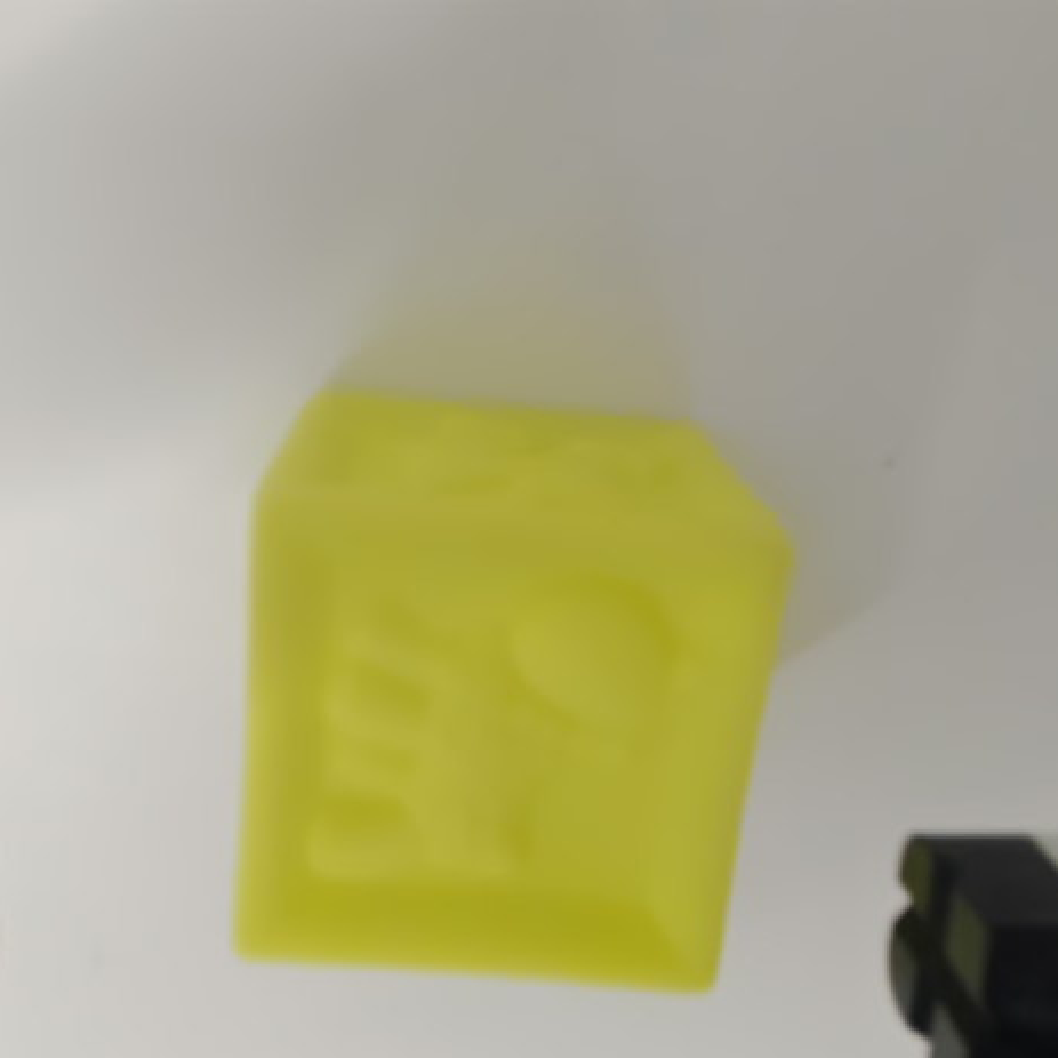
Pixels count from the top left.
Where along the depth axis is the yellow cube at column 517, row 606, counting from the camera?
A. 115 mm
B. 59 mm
A
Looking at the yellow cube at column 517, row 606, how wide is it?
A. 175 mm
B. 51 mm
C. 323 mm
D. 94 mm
B
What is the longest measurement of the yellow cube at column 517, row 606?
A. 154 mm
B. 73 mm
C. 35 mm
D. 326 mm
B
